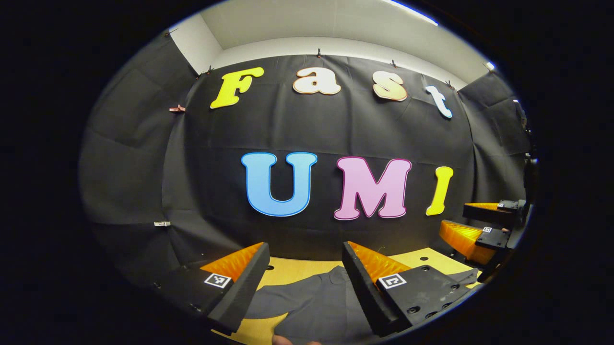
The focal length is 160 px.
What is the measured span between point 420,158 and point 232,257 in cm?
82.5

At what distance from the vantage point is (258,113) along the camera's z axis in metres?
0.649

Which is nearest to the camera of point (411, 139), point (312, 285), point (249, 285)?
point (249, 285)

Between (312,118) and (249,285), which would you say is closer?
(249,285)

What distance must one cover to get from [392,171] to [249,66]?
1.049 m

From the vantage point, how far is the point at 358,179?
632mm

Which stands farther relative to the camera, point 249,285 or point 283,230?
point 283,230

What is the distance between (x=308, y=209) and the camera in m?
0.659

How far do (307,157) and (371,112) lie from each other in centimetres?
40.3

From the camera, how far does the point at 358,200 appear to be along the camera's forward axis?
0.644 m

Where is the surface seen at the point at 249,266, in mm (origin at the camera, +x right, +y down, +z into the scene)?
(-43, 77, 91)

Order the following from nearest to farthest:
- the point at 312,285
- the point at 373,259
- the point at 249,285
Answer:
1. the point at 249,285
2. the point at 373,259
3. the point at 312,285

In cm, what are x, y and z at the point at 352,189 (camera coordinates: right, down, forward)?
(19.7, 6.9, 63.7)

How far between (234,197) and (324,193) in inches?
16.44

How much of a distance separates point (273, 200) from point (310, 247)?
1.081 ft

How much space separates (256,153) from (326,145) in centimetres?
31.1

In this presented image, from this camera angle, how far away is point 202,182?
65.5cm

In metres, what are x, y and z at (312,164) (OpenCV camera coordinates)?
(0.026, -0.057, 0.648)

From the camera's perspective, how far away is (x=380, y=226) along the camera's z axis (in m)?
0.642

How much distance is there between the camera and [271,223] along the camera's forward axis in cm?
67.5

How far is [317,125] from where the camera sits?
654 mm

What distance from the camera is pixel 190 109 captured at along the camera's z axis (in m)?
0.632
